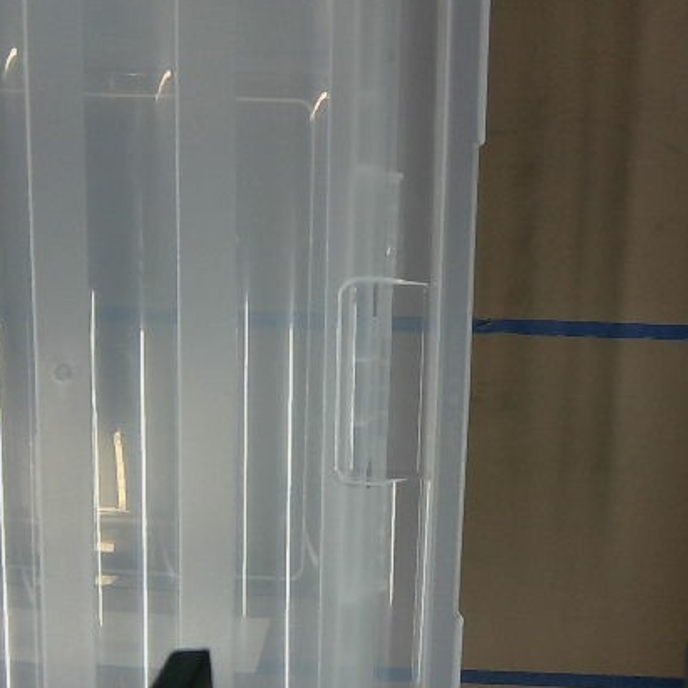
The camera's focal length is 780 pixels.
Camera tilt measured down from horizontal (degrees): 83
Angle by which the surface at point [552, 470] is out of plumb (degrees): 90
